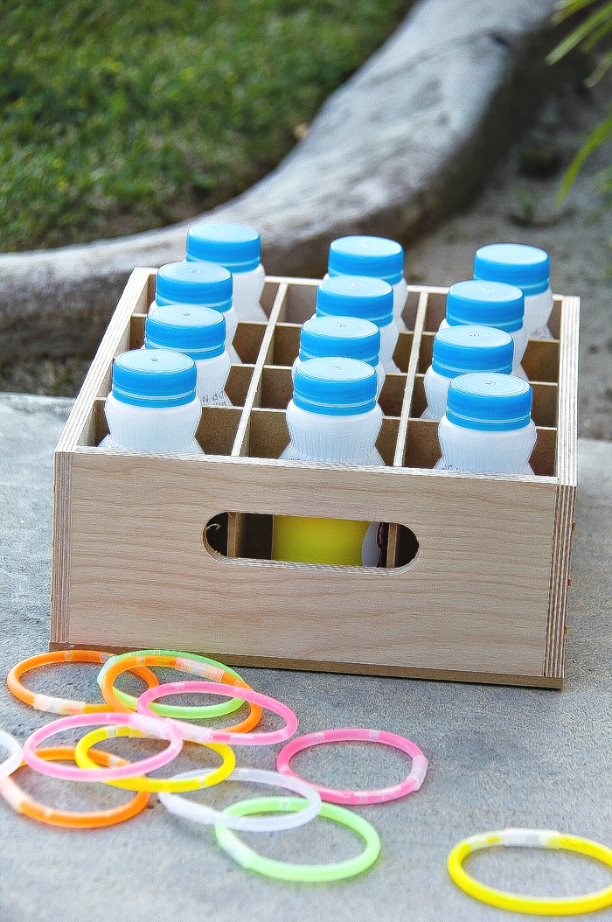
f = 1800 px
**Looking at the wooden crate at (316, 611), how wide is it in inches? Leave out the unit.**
9.4

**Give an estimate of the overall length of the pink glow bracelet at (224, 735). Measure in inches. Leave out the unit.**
2.8

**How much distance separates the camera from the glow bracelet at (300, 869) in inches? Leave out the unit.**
28.5

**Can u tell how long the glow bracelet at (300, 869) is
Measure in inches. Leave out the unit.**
2.6

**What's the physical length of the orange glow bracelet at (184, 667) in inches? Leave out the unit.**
2.9

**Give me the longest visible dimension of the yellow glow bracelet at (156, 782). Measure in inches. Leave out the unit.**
2.6

